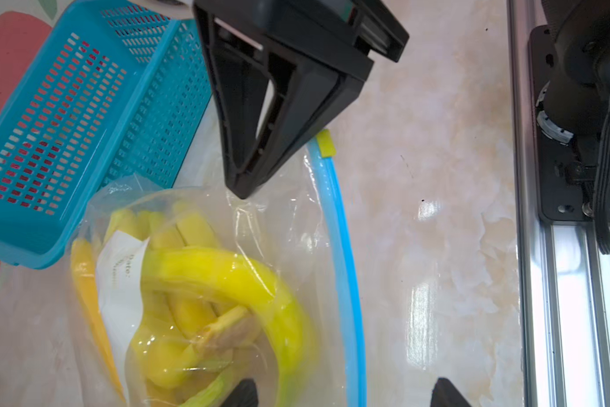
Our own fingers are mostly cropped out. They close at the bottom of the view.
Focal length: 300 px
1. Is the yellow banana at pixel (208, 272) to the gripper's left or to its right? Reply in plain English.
Left, judging by the image.
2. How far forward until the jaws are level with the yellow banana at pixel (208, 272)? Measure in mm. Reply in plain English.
88 millimetres ahead.
